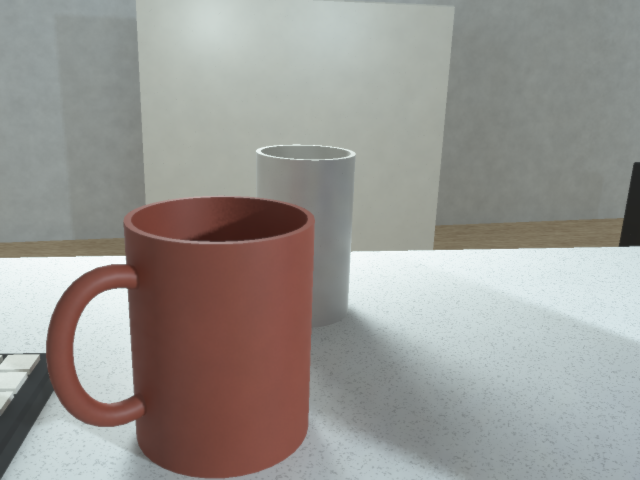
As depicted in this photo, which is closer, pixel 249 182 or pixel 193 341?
pixel 193 341

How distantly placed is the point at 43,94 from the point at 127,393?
99.93 inches

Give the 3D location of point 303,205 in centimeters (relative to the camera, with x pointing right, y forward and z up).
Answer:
(-1.0, 38.9, 2.2)

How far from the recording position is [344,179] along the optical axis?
396mm

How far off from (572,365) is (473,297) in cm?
11.2

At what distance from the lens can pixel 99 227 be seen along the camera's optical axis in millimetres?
2756

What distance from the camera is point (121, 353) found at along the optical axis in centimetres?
37.1

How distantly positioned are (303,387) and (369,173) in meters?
1.523

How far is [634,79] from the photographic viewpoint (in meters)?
3.230

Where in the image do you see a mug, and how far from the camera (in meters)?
[205, 333], 0.246 meters

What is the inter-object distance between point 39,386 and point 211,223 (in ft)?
0.383

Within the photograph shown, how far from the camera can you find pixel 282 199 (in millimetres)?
391

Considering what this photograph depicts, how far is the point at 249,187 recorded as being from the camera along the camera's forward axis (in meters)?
1.732

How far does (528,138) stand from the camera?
317.2cm

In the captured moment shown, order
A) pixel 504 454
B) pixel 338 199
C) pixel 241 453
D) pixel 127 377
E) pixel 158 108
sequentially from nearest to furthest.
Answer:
pixel 241 453
pixel 504 454
pixel 127 377
pixel 338 199
pixel 158 108

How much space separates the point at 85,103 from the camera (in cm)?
259.5

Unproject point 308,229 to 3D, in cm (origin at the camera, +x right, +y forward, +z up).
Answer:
(-0.5, 26.2, 0.4)

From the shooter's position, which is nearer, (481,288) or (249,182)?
(481,288)
